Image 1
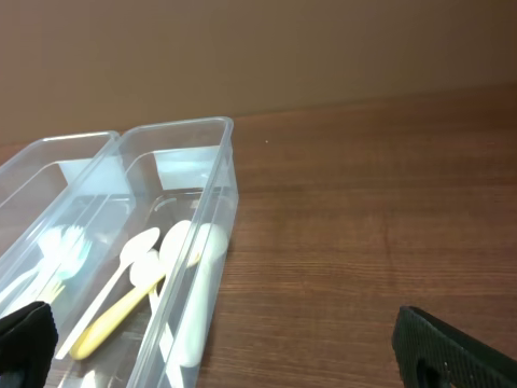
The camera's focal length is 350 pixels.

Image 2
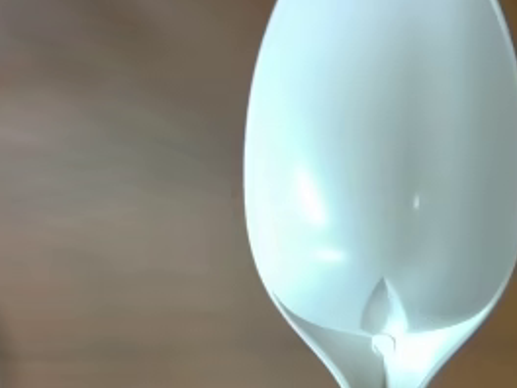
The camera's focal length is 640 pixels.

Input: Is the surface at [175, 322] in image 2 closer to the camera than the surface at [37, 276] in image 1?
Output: yes
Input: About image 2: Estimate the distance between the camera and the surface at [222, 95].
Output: approximately 16.7 cm
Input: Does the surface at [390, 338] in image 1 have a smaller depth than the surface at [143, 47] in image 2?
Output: no
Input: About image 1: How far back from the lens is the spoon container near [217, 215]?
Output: approximately 31.4 cm
